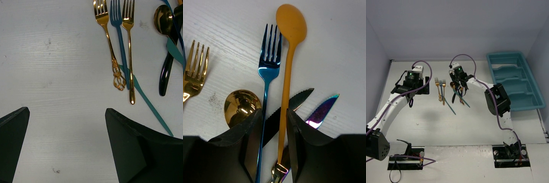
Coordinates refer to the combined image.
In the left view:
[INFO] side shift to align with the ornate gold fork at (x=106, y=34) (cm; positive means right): 7.3
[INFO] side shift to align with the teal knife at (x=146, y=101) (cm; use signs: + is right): 15.9
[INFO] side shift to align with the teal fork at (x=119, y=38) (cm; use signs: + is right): 10.0
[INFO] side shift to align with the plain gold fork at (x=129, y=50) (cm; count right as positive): 12.0
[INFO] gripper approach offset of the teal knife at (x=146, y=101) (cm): 10.3
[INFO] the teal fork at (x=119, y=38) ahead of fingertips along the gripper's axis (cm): 19.5
